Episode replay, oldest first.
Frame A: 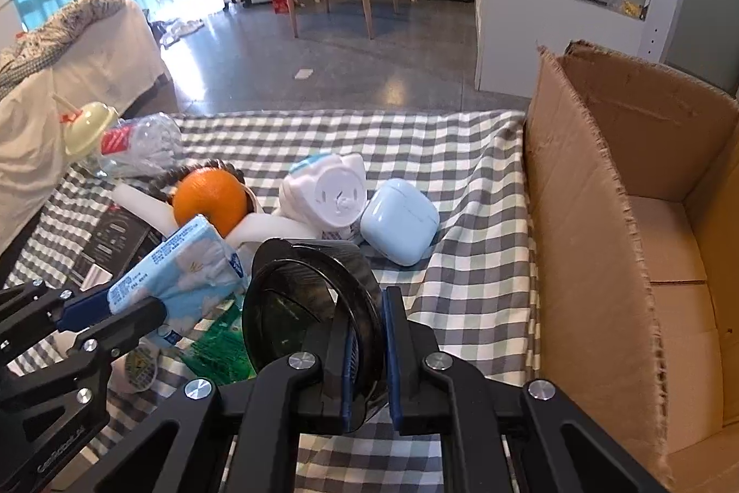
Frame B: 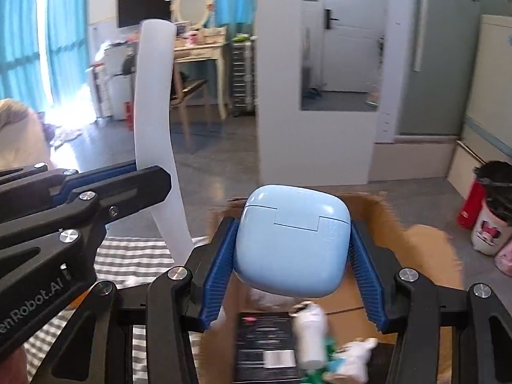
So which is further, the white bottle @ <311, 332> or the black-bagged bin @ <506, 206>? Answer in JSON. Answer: {"answer": "black-bagged bin"}
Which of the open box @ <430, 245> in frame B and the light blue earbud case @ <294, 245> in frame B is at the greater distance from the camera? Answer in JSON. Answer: {"answer": "open box"}
